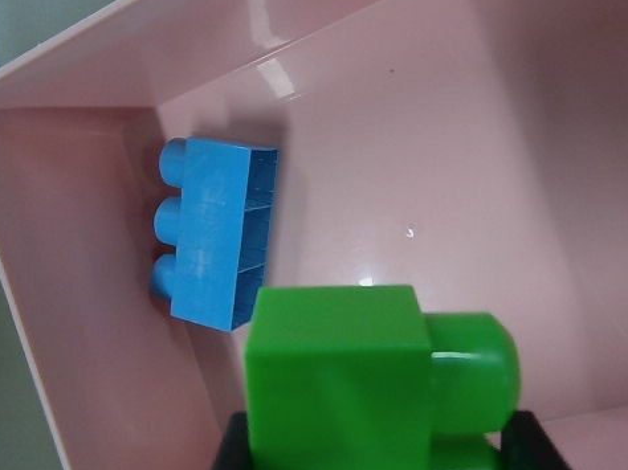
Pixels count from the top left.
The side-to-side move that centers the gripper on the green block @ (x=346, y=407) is 0.4 inches to the left.
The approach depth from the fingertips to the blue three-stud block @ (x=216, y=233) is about 6.0 inches.
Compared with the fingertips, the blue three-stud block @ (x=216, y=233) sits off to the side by 2.8 inches to the left.
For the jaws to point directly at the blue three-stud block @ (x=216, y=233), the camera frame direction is up.
